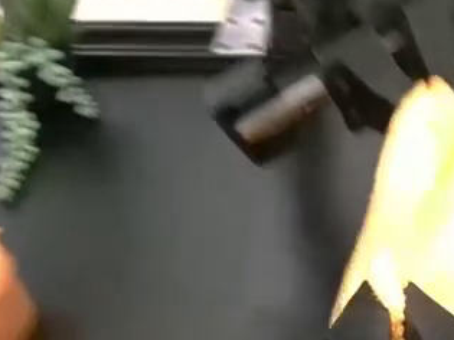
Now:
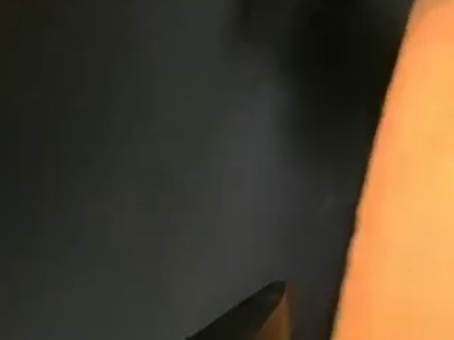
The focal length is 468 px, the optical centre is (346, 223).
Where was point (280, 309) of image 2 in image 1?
on the gripper
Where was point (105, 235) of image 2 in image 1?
out of view
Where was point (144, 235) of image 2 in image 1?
out of view
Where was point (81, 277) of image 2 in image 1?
out of view
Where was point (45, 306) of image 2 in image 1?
out of view
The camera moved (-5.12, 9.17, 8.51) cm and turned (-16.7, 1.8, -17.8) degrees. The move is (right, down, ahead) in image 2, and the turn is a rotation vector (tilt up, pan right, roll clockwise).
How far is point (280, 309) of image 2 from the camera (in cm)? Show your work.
Match in image 1: it moves with the camera, so can't triangulate
Depth by eye ≈ 9.1 cm
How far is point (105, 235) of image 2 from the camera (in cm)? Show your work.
Match in image 1: out of view, so can't triangulate
Depth by eye ≈ 16.2 cm
